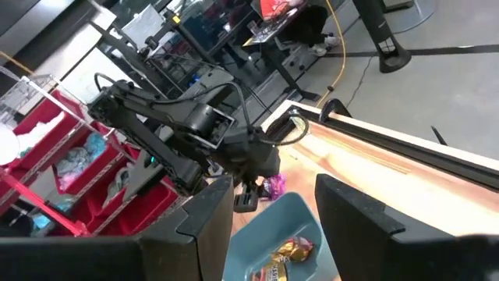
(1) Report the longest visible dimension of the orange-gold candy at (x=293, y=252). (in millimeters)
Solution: 59
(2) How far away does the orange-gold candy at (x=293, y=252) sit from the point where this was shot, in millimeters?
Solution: 422
